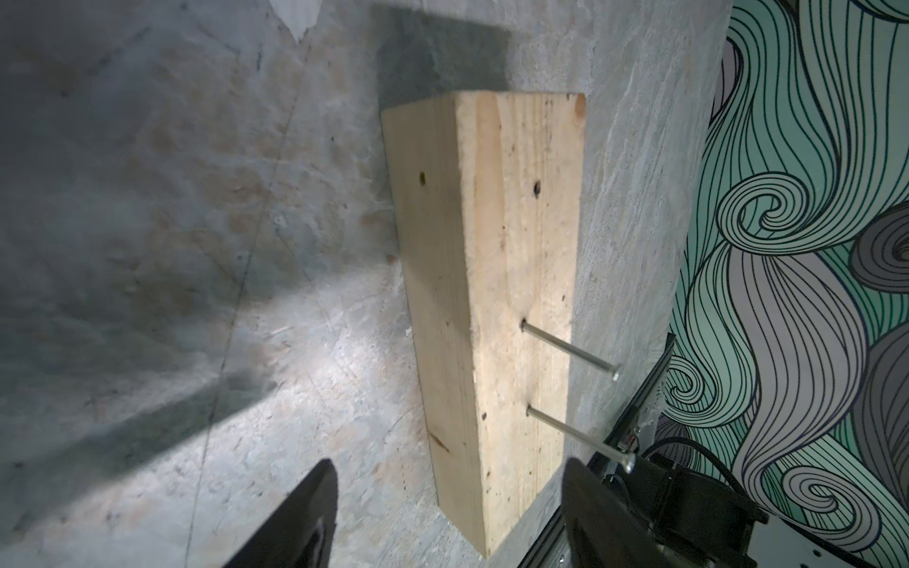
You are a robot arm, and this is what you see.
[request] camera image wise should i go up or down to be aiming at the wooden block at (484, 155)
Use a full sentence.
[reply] To face the wooden block head-on, the arm should shift in its camera frame up.
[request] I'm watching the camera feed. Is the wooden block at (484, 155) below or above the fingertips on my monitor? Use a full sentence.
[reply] In the photo, the wooden block at (484, 155) is above the fingertips.
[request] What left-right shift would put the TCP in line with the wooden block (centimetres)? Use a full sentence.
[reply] I need to move sideways to line up with the wooden block, and the move is 1.1 centimeters to the right.
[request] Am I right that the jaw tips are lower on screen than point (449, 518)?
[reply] No.
